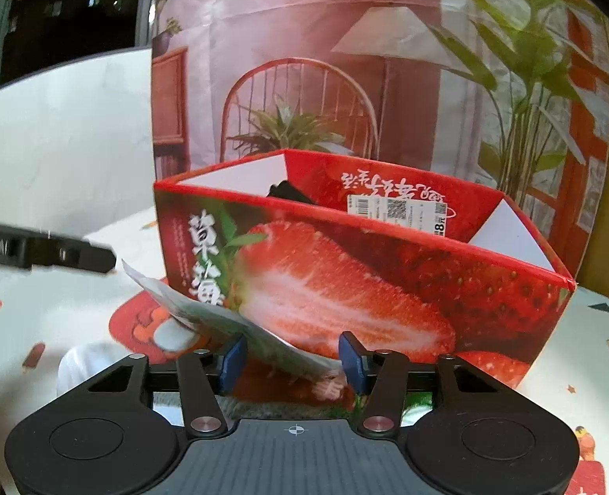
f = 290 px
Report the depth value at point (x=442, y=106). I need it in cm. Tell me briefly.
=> 49.9 cm or so.
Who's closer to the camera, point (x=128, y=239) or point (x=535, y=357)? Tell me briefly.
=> point (x=535, y=357)
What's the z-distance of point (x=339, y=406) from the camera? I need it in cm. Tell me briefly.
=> Depth: 17.7 cm.
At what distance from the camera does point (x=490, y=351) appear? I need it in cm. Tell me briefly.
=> That's 14.9 cm.
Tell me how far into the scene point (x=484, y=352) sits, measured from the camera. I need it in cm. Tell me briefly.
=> Somewhere near 15.1 cm.
